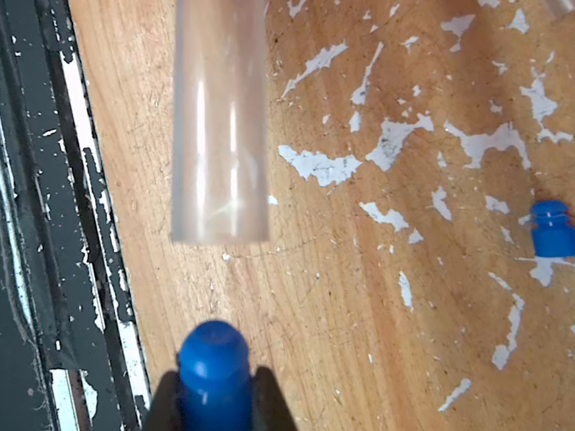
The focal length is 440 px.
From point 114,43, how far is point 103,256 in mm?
110

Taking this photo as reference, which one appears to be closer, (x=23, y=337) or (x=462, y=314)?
(x=462, y=314)

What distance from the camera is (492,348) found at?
0.22m

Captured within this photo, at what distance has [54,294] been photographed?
0.810 feet

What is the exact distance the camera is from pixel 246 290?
232 millimetres

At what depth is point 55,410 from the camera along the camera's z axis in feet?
0.84

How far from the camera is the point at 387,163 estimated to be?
216 mm

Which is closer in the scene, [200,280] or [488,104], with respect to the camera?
[488,104]

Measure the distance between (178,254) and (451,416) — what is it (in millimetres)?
145

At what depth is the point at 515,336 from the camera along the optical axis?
0.22m

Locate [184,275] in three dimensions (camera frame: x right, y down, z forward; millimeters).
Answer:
(-56, 28, 235)

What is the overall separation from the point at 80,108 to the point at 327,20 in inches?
5.55

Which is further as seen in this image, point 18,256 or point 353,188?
point 18,256

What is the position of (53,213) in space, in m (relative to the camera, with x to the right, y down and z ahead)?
(-0.135, -0.001, 0.240)

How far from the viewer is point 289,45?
21.1 cm

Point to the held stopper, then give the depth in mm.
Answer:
[213, 397], 83 mm

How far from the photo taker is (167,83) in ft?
0.72

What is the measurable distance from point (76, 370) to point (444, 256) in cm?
20.4
